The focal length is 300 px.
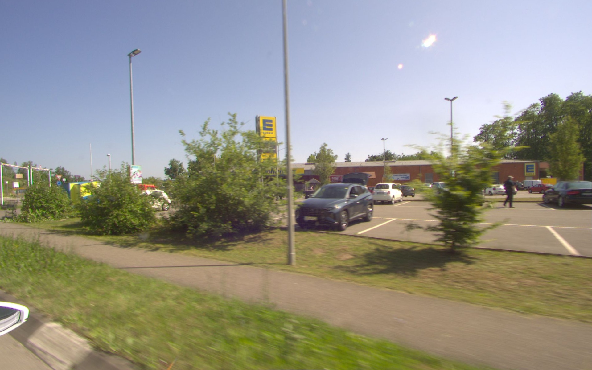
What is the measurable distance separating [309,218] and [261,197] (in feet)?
6.26

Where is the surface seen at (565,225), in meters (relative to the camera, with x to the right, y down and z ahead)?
(9.91, 1.24, 11.17)

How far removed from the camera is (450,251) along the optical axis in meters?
7.43

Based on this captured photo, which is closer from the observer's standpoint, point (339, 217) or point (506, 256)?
point (506, 256)

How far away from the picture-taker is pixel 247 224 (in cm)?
1102

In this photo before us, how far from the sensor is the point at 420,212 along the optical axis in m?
16.4

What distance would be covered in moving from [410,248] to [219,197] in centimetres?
653

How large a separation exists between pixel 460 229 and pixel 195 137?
9.37 m

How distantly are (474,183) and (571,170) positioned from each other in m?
23.0

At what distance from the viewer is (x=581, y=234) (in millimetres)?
9381

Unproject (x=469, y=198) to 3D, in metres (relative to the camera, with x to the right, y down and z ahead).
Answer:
(3.86, 0.17, 6.74)

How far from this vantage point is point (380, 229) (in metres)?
11.1

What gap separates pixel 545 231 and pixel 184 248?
11.7 meters

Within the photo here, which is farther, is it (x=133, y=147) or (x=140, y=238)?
(x=133, y=147)

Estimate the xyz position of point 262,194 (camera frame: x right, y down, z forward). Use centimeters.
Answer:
(-127, 14, 1127)

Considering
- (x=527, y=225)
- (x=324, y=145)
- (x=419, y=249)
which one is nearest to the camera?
(x=419, y=249)

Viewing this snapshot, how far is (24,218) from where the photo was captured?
57.9 feet

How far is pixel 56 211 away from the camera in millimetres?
19156

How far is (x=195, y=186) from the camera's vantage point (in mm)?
10386

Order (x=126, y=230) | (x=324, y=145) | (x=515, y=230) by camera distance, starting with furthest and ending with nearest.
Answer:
(x=324, y=145) → (x=126, y=230) → (x=515, y=230)

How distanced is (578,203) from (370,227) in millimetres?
12759

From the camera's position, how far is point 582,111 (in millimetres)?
72656

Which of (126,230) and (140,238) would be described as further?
(126,230)
